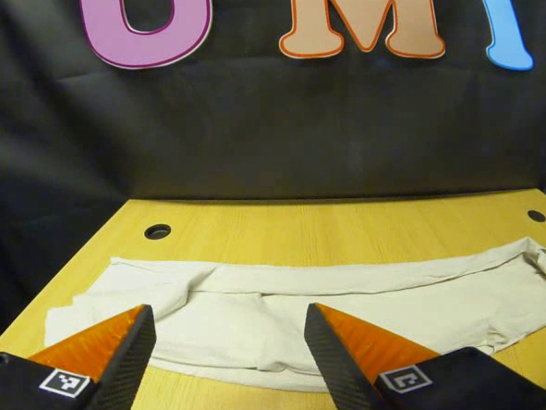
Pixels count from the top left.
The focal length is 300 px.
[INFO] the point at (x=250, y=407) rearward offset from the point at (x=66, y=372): 12.3 cm
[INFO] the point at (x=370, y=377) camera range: 7.8 cm
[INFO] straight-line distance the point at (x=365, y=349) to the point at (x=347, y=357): 0.8 cm
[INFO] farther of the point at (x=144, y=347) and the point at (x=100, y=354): the point at (x=144, y=347)
